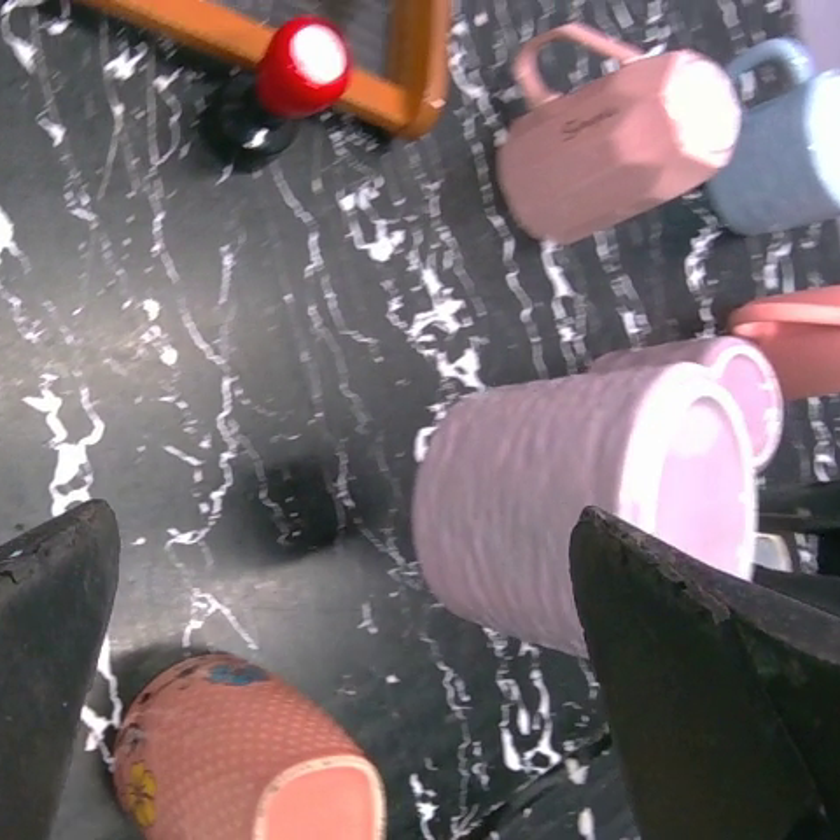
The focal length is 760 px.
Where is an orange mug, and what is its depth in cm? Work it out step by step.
Position in the image: (839, 336)
Opposite edges: (822, 287), (839, 390)
Apparent size = sqrt((839 - 822)^2 + (390 - 287)^2) = 104 px
Actual size: about 7.5 cm
Depth = focal length * actual size / apparent size = 760 * 7.5 / 104 = 54.8 cm
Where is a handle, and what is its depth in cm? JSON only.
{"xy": [783, 51], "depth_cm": 52.7}
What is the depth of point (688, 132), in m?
0.376
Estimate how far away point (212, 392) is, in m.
0.347
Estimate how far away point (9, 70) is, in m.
0.308
